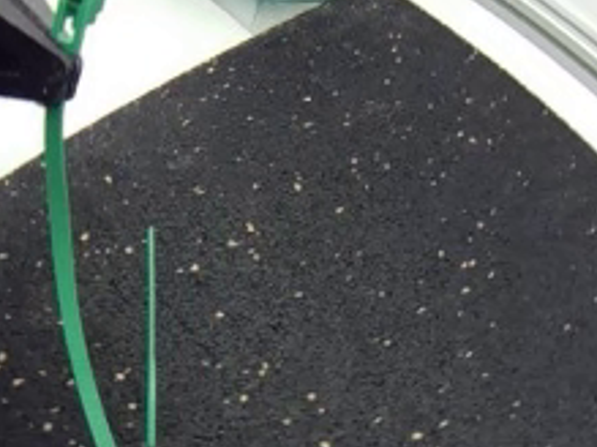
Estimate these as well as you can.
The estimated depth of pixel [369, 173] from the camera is 47.7 cm.
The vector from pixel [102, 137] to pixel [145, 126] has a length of 3.7 cm.
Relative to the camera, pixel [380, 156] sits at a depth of 48.7 cm.
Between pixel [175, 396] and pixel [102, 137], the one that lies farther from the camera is pixel [102, 137].
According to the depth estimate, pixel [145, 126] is 49.0 cm from the camera.
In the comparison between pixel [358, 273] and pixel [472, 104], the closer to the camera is pixel [358, 273].
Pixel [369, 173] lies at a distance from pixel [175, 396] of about 22.3 cm.
